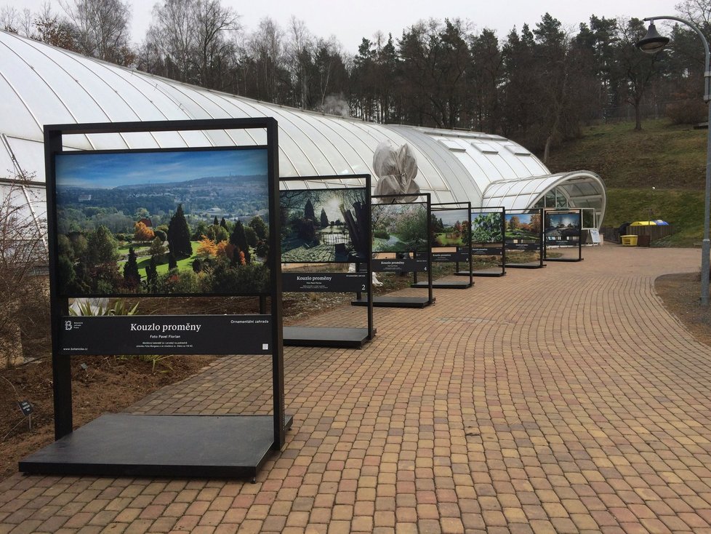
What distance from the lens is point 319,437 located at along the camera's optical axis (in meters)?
4.57

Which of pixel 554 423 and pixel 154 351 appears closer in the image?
pixel 154 351

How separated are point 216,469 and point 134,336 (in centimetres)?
121

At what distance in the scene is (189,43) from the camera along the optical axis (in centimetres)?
4203

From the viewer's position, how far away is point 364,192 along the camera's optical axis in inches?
339

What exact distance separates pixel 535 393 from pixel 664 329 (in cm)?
478

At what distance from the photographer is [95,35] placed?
3959cm

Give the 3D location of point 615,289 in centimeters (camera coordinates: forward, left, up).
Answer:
(1455, -695, -61)

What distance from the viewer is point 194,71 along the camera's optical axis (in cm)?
4081

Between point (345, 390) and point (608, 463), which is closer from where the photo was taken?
point (608, 463)

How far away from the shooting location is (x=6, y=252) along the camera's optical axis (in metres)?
5.34

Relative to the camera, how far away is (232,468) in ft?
12.5

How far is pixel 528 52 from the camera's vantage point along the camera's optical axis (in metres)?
64.2

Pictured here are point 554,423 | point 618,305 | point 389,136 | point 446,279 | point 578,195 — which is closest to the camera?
point 554,423

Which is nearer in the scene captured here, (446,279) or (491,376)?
(491,376)

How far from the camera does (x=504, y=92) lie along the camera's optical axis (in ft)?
202

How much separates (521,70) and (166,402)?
6541cm

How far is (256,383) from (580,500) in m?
3.80

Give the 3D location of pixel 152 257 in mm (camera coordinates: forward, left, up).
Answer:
(4180, 1561, 75)

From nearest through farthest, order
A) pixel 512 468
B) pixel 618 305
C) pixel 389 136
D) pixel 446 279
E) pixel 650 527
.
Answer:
pixel 650 527 < pixel 512 468 < pixel 618 305 < pixel 446 279 < pixel 389 136

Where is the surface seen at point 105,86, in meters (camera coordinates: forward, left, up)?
(15.55, 7.14, 5.14)

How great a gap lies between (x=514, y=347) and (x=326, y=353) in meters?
2.77

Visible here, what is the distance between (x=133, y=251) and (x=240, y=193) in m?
0.95
